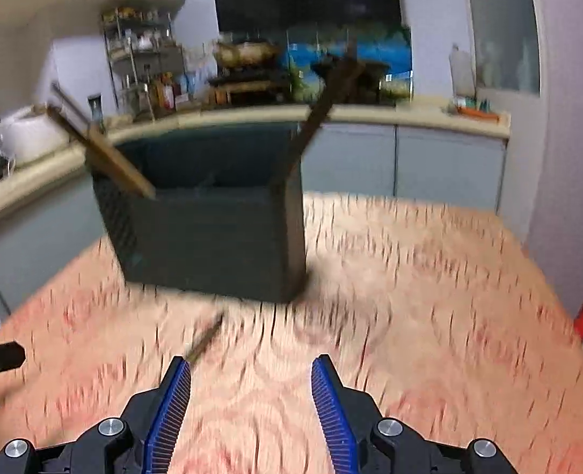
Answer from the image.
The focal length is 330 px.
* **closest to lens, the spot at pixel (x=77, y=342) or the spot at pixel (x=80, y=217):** The spot at pixel (x=77, y=342).
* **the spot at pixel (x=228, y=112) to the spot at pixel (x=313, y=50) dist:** 2.1 feet.
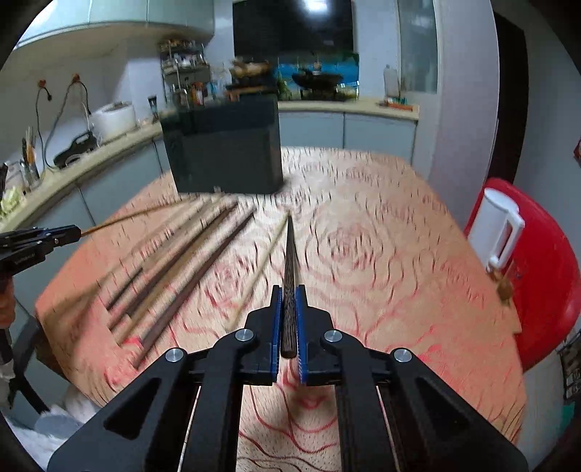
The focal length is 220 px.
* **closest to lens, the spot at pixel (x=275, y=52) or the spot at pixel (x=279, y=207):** The spot at pixel (x=279, y=207).
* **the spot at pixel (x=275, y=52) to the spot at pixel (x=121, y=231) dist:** 5.4 feet.
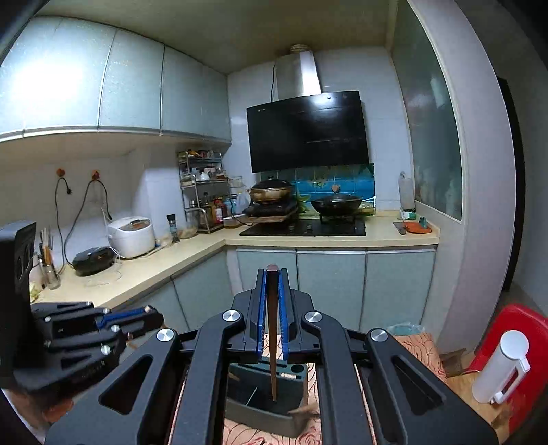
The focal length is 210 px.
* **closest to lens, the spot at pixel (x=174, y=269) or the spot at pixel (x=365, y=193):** The spot at pixel (x=174, y=269).
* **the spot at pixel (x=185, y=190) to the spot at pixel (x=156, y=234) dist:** 1.3 feet.
